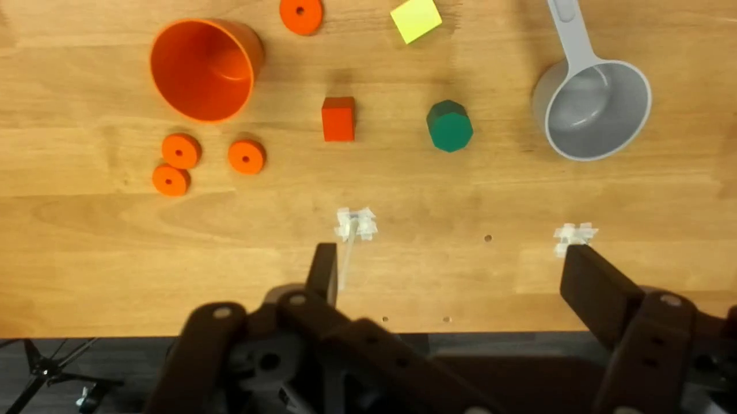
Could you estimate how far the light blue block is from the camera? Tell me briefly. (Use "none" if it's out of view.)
none
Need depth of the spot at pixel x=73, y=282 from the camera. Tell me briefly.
The camera is 53.0 centimeters from the spot at pixel x=73, y=282.
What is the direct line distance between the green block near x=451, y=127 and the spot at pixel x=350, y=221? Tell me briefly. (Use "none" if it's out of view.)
Just about 16.2 centimeters.
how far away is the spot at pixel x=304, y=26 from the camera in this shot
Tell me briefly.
Maybe 36.7 centimeters.
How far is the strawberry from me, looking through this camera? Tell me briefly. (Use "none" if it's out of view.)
none
